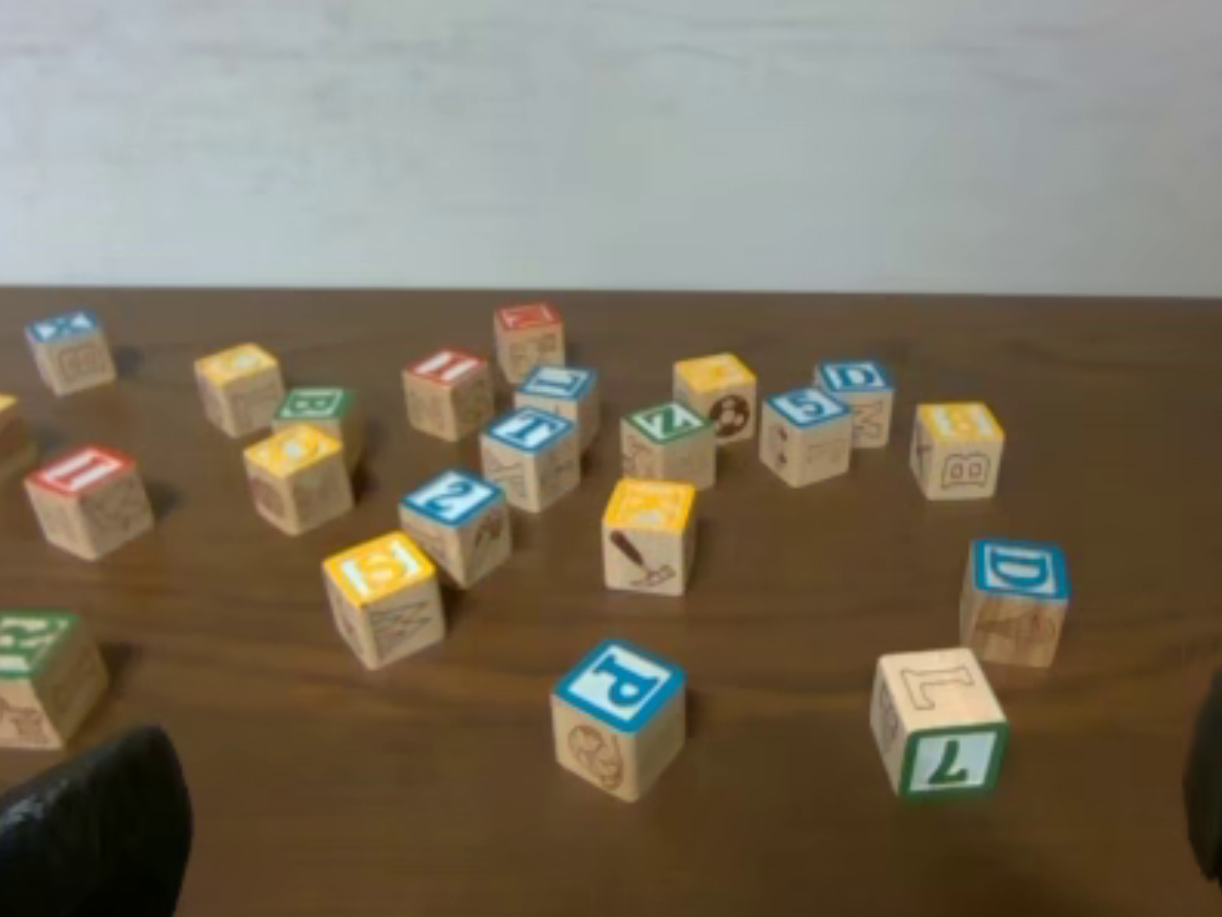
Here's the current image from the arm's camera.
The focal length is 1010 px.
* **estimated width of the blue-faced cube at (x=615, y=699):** 41 mm
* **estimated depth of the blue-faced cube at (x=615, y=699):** 288 mm
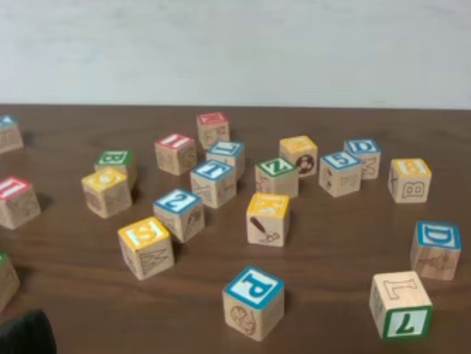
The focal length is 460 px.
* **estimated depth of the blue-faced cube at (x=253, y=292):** 288 mm
